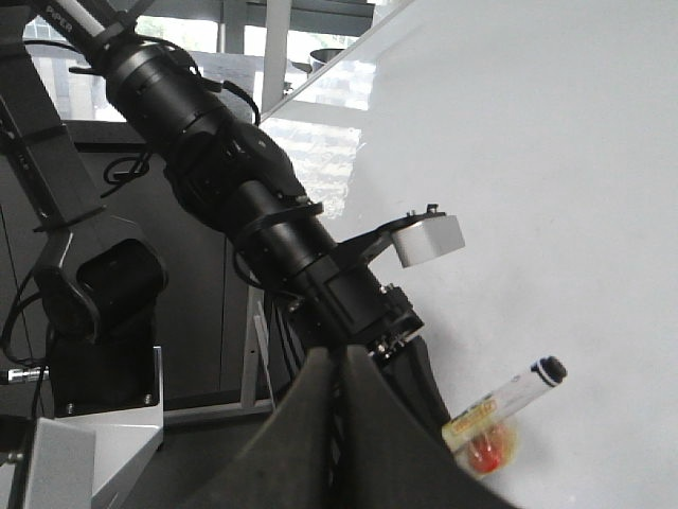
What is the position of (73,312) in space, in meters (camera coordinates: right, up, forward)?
(-0.226, -0.058, 0.439)

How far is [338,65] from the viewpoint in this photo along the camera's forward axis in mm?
866

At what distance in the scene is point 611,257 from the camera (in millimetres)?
378

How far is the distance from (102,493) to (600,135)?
53.7 centimetres

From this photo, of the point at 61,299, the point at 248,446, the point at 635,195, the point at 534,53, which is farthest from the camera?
the point at 534,53

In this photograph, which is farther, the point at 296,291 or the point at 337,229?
the point at 337,229

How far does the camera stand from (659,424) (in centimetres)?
30.2

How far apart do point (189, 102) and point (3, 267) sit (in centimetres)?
89.6

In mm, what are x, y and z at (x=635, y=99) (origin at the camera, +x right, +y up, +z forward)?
(238, 118, 427)

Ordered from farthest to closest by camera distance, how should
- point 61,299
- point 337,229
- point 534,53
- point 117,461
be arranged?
1. point 337,229
2. point 534,53
3. point 117,461
4. point 61,299

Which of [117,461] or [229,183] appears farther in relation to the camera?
[117,461]

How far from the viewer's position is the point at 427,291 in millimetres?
464

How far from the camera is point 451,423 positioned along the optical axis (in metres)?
0.305

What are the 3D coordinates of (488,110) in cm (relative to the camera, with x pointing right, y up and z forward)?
(15.2, 13.8, 54.4)

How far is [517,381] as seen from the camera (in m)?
0.281

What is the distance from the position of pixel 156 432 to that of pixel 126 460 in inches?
1.33

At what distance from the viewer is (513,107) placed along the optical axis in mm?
521

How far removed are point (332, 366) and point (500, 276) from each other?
351 millimetres

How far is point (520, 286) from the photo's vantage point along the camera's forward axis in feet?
1.341

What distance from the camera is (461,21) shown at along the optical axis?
66.8 centimetres

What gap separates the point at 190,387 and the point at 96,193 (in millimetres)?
933

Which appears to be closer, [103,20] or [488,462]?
[488,462]

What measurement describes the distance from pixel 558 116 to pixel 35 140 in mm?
445
